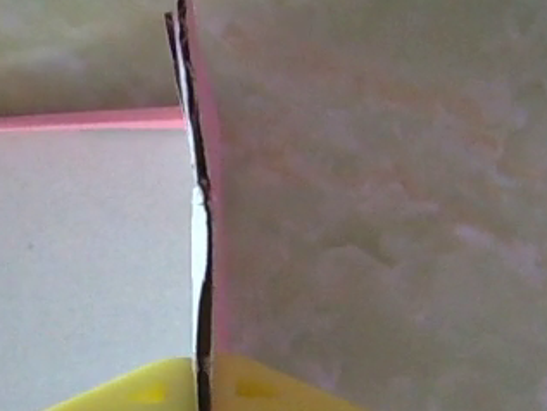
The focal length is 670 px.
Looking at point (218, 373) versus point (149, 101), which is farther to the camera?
point (149, 101)

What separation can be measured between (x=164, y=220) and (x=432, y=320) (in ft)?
0.359

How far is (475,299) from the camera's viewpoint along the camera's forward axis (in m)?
0.273

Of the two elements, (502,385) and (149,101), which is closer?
(149,101)

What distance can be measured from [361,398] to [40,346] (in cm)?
12.4

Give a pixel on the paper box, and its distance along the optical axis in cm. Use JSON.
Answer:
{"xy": [30, 282], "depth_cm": 24.4}

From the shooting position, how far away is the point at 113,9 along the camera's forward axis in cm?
22.9

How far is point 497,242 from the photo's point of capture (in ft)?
0.884

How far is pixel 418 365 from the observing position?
275 millimetres

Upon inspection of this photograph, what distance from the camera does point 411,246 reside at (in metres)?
0.265

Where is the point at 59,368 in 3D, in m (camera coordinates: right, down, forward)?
(-0.081, 0.061, 0.253)

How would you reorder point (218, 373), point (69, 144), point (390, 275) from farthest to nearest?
point (390, 275) → point (69, 144) → point (218, 373)

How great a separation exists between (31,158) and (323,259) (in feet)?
0.375

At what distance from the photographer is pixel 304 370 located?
0.881ft

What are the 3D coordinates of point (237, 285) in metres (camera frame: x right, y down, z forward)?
(-0.014, 0.030, 0.257)

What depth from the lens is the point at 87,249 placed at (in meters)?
0.245

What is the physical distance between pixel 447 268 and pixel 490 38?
0.286 feet

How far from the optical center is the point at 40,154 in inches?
9.26
